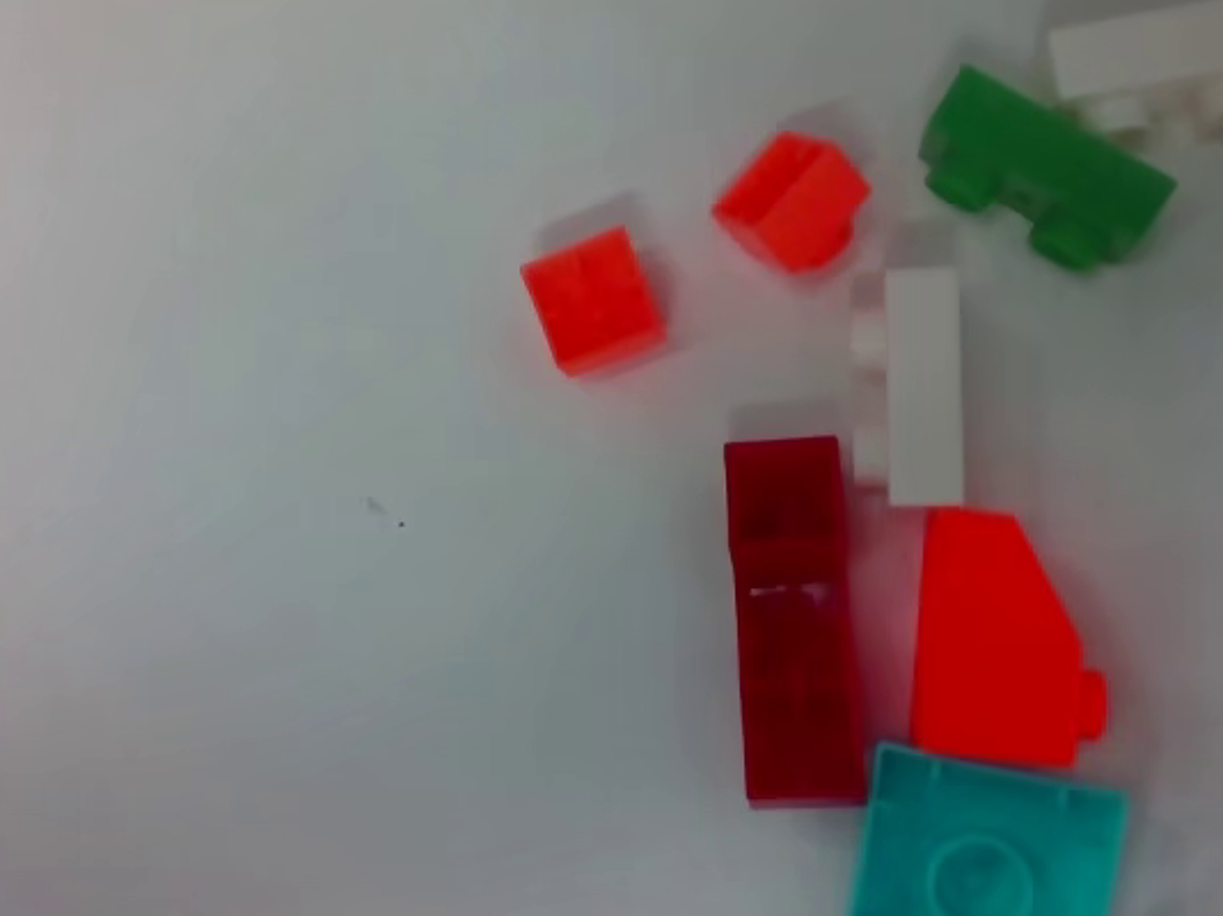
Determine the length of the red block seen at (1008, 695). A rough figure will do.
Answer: The span of the red block seen at (1008, 695) along its longest direction is 3 centimetres.
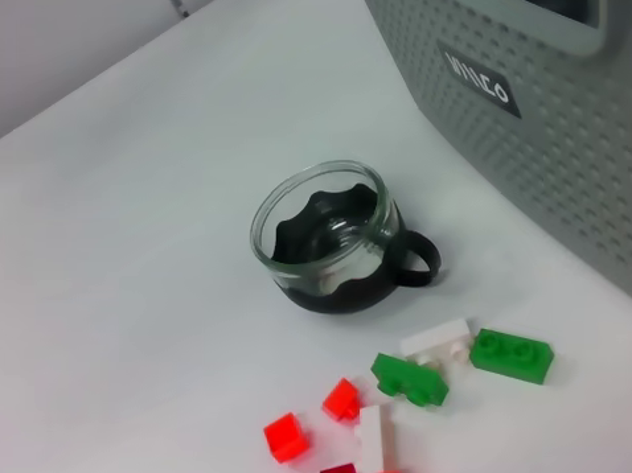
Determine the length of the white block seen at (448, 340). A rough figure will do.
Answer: The span of the white block seen at (448, 340) along its longest direction is 3 centimetres.
